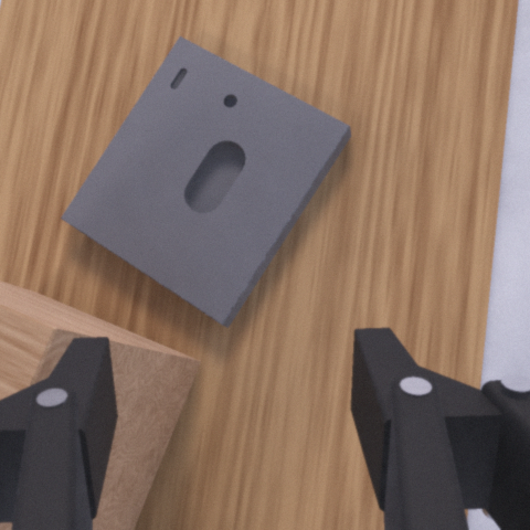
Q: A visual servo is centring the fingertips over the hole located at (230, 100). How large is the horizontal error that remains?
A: Roughly 15.0 centimeters
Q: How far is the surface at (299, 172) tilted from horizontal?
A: Roughly 0°
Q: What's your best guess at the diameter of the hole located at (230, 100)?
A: Roughly 0.7 centimeters
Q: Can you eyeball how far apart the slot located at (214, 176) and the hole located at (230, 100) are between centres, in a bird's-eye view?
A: Roughly 4.0 centimeters
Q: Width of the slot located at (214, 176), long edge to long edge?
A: Roughly 2.0 centimeters
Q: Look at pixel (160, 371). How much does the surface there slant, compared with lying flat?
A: Roughly 90°
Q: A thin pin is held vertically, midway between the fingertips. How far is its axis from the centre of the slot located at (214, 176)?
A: Roughly 11.6 centimeters
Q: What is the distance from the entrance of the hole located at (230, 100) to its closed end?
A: Roughly 0.5 centimeters
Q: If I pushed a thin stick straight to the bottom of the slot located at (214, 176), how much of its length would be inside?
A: Roughly 0.9 centimeters
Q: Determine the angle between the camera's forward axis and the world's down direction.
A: Roughly 14°
